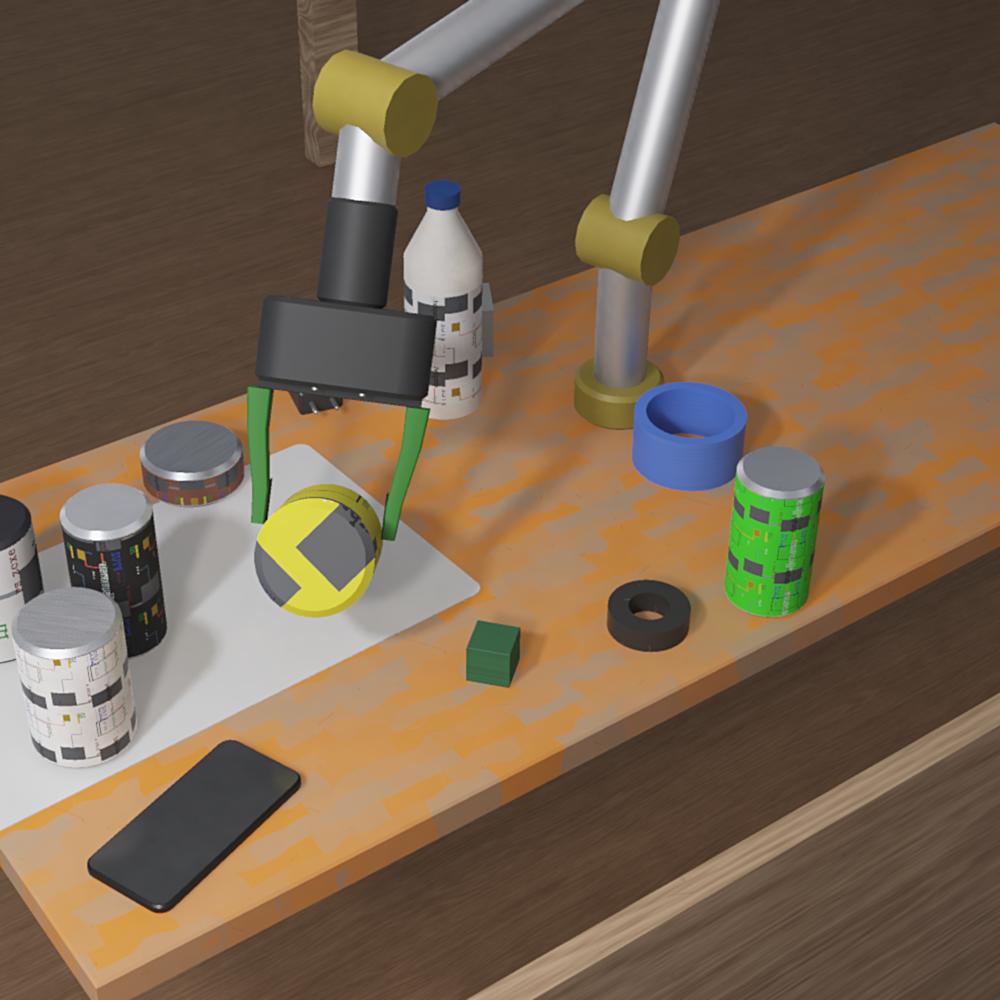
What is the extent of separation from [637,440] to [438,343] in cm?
19.2

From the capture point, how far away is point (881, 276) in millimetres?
1886

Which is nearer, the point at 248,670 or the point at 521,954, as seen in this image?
the point at 248,670

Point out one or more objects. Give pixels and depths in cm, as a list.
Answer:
- can (118, 558): 134.9 cm

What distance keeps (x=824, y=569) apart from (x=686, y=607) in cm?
13.9

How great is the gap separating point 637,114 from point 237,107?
2.771 metres

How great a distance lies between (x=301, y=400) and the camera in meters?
1.664

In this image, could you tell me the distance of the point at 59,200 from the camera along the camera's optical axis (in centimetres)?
381.1

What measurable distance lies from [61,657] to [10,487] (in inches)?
14.61

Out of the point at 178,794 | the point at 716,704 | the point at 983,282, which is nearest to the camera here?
the point at 178,794

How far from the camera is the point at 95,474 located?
160.1cm

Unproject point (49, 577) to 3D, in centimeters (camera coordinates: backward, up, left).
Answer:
(-148.8, -6.1, 35.6)

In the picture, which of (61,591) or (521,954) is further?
(521,954)

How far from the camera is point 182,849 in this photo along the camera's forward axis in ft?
4.101

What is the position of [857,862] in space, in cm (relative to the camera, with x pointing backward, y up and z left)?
(-113.6, -21.9, -21.6)

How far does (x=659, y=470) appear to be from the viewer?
158.9 centimetres

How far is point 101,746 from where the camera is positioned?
1308mm

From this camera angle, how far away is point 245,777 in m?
1.304
